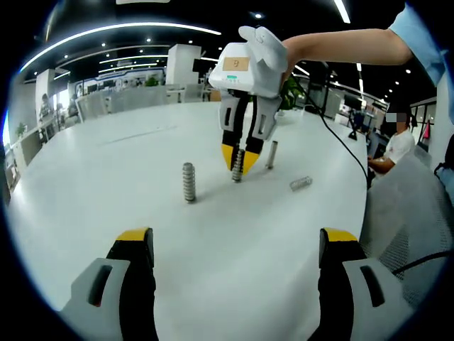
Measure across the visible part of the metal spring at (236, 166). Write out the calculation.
True size ≈ 5.6 cm
Endpoints: (236, 182), (238, 149)
Size in pixels = sqrt((238 - 236)^2 + (182 - 149)^2) = 33 px
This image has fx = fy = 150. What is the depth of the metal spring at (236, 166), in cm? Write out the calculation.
Depth = focal length * true size / size in pixels = 150 * 5.6 / 33 = 25.5 cm
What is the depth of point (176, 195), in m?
0.209
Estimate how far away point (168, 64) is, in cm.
408.2
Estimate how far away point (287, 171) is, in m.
0.305
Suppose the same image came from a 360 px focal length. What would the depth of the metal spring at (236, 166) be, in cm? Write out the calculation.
Depth = focal length * true size / size in pixels = 360 * 5.6 / 33 = 61.1 cm
